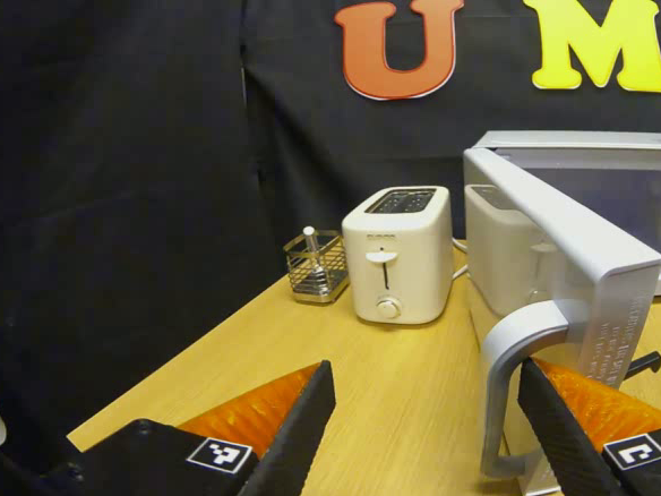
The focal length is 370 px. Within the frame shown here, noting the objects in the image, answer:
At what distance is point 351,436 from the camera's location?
28.8 cm

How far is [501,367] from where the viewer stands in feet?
0.42

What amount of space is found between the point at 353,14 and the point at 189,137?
0.48m

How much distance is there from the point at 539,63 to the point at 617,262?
727mm

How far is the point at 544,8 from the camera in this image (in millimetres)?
511

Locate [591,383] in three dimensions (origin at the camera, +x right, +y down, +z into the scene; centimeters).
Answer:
(8.8, 6.0, 9.7)

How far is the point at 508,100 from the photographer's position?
0.62 metres

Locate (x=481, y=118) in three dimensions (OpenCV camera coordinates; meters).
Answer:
(0.302, -0.306, 0.654)

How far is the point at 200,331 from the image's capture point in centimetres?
83.3

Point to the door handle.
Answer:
[511,390]

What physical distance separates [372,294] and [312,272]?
0.11 metres

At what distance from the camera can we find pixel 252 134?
826mm

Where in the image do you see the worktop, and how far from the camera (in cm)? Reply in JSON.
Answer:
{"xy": [393, 456], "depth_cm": 25.7}

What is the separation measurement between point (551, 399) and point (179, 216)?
78.7 centimetres

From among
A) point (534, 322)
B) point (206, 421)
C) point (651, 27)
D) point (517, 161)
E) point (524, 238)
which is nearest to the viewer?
point (206, 421)

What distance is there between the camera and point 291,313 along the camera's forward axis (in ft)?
1.69

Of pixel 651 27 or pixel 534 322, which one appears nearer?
pixel 534 322

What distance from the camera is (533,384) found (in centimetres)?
11.4
